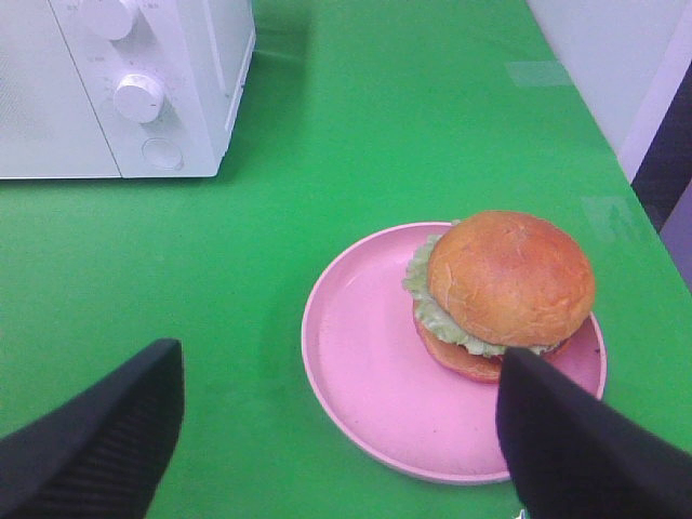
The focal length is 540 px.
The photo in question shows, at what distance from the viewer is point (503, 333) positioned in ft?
1.124

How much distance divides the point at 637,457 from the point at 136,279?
435mm

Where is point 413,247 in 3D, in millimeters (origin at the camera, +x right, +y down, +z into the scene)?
(57, 7, 454)

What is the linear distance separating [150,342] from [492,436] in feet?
0.839

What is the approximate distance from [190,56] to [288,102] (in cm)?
19.7

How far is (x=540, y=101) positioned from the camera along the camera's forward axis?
0.616 m

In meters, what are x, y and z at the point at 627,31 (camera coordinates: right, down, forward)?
(0.271, -0.200, 0.527)

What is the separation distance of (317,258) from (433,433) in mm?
174

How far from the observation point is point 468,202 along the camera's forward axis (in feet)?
1.667

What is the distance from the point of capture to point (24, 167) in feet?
1.657

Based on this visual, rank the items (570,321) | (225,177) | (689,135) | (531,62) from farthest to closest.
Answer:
(689,135) > (531,62) > (225,177) > (570,321)

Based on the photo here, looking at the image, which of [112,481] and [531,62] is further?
[531,62]

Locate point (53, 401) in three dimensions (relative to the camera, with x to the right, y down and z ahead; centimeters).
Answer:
(-20.5, 11.4, 38.3)

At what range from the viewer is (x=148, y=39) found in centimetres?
41.6

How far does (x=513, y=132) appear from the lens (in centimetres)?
57.9

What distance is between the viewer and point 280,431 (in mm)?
364

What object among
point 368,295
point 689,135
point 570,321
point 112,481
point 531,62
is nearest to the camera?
point 112,481

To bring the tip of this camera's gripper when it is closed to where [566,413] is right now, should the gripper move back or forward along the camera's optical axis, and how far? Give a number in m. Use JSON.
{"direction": "back", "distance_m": 0.028}

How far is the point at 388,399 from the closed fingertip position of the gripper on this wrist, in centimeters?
26.8

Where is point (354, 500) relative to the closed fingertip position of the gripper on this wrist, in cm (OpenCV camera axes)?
(0.5, 12.9, 21.5)

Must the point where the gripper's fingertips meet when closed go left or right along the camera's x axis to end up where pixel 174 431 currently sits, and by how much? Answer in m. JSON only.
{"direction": "left", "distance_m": 0.036}

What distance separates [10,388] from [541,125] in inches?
21.33

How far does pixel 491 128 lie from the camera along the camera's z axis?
22.99 inches

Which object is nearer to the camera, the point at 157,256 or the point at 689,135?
the point at 157,256

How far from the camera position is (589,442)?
85 millimetres

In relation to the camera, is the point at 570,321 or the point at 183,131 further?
the point at 183,131
